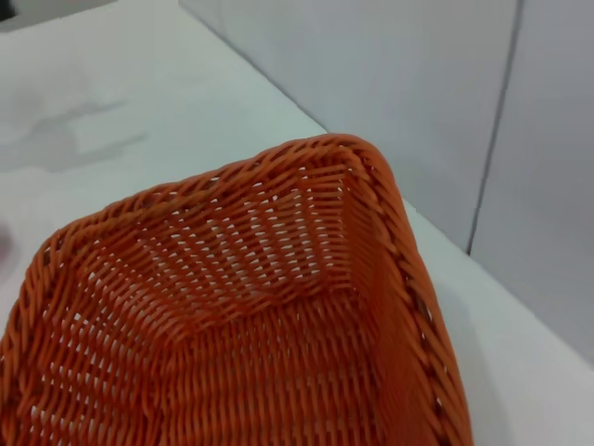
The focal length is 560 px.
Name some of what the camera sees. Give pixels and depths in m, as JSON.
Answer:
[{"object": "basket", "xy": [260, 307], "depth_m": 0.384}]

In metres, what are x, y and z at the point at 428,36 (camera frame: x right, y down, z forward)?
(0.073, -0.109, 0.329)

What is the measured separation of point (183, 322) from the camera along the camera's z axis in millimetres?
376

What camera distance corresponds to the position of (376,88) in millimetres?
404

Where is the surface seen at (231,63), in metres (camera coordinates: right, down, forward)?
(-0.079, -0.177, 0.623)

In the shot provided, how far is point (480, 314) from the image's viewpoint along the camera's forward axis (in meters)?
0.369

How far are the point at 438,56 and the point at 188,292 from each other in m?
0.212

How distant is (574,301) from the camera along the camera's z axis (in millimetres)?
323

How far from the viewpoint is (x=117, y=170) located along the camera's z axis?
0.508m

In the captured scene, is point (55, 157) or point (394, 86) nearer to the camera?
point (394, 86)

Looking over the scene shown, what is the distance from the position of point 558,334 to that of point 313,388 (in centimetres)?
15.5

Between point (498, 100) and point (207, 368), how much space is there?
23.6 cm

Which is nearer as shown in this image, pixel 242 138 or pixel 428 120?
pixel 428 120

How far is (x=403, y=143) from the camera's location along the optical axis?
1.326ft

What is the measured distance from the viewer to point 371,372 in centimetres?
34.0

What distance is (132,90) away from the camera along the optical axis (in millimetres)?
598

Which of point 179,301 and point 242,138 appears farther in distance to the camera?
point 242,138

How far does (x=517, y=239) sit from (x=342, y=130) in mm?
193
